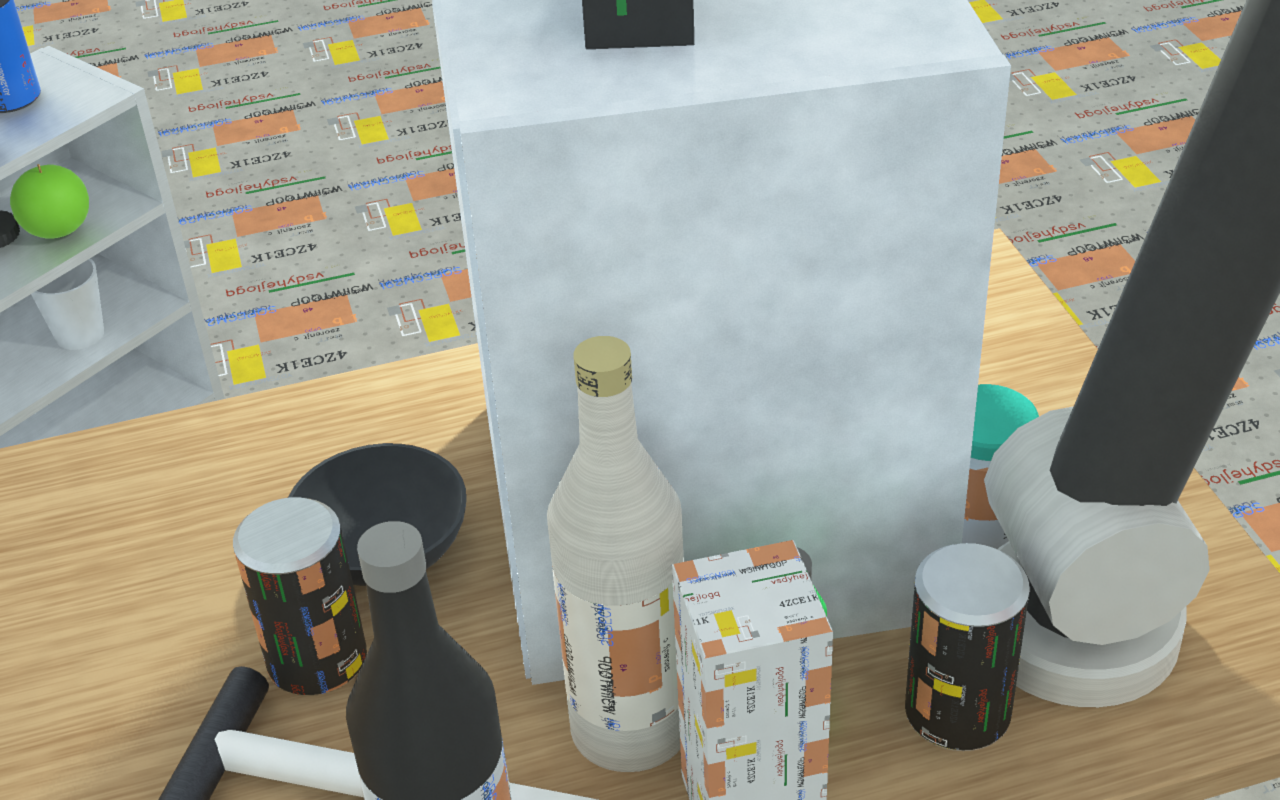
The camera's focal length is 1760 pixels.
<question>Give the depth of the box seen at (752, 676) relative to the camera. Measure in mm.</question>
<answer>927</answer>
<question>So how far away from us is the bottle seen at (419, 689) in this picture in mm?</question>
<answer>855</answer>
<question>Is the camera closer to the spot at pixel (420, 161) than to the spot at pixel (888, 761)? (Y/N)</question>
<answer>N</answer>
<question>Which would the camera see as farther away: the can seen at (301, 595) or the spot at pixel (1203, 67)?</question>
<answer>spot at pixel (1203, 67)</answer>
